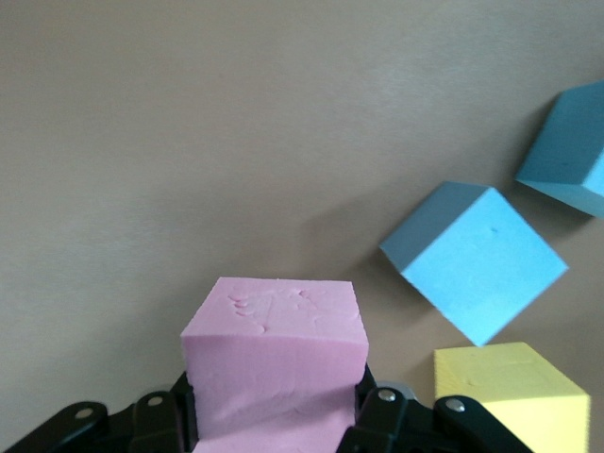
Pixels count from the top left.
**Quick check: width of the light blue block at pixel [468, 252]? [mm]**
79 mm

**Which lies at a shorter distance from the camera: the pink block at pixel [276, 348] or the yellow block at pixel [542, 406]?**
the pink block

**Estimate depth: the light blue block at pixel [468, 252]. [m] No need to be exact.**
0.18 m

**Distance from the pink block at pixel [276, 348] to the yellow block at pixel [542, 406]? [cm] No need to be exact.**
17 cm

